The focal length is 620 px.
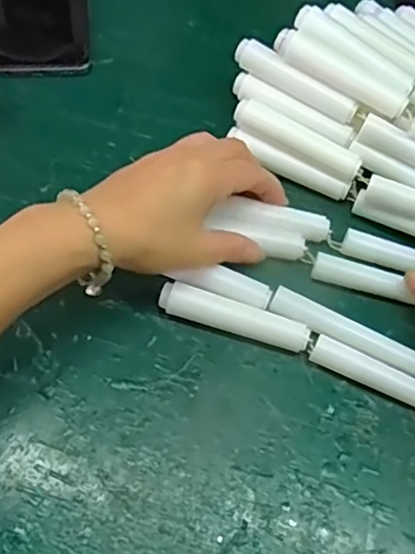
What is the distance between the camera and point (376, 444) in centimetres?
34.3

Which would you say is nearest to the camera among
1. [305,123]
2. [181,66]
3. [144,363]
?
[144,363]

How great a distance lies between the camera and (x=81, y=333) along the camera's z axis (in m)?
0.368

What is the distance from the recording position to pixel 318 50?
0.399 m

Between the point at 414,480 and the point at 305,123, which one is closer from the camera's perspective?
the point at 414,480

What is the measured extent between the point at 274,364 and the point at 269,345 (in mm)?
12

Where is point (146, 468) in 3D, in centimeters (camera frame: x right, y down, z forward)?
(-3.3, 10.3, 33.3)

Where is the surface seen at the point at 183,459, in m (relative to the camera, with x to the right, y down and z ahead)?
(-0.013, 0.099, 0.335)

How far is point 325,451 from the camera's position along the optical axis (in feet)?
1.118

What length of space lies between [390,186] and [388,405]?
0.443ft

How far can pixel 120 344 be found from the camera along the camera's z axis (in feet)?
1.197

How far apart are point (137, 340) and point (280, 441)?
101mm

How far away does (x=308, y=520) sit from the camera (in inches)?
12.70

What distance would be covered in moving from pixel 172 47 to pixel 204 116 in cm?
6.5

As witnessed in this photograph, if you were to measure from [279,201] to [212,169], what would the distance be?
0.066 m

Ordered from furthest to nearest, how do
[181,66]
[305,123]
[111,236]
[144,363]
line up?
[181,66]
[305,123]
[144,363]
[111,236]

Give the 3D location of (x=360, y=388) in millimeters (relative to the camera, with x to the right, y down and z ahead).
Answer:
(90, 65, 360)

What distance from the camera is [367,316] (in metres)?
0.381

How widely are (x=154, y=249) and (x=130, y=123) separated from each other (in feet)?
0.488

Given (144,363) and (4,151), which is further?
(4,151)

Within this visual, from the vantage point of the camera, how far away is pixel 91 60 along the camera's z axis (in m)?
0.462

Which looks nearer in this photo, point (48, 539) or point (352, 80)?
point (48, 539)

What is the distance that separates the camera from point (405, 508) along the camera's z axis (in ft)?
1.079
